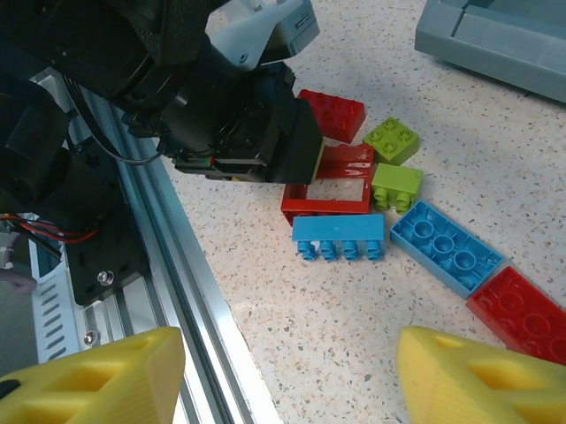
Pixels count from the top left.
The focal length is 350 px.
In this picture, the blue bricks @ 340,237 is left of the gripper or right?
Right, that's it.

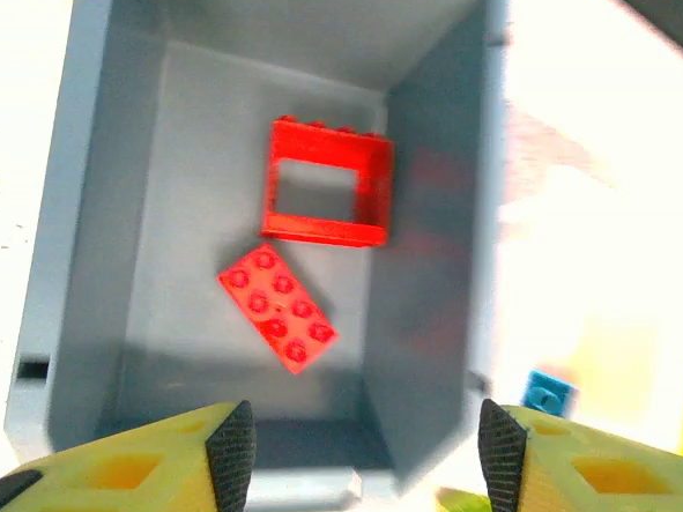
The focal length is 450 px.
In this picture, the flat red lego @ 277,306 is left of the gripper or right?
Left, that's it.

